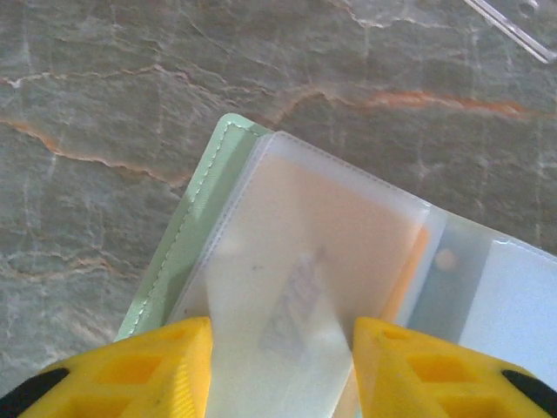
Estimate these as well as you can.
Question for the scene: gripper goes 0.01 meters ahead in its facing direction — is the orange-tinted card still beyond it?
Answer: Yes
In the image, to point at the unfolded pale-green card holder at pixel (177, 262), up or down for the end effector? Use a full sentence.
Answer: In this camera frame, the fingers aim at the unfolded pale-green card holder once they move up.
What distance along the pointing axis separates the jaws from the unfolded pale-green card holder? Use a full sentence.
Answer: The gripper's remaining advance to be level with the unfolded pale-green card holder is 0.018 meters.
How much lateral travel brings the tool tip in line with the unfolded pale-green card holder? Use a full sentence.
Answer: With respect to the gripper tips, the lateral displacement of the unfolded pale-green card holder is 0.032 meters left.
Sighting down the gripper, is the orange-tinted card within 0.02 meters of that line?
Answer: No
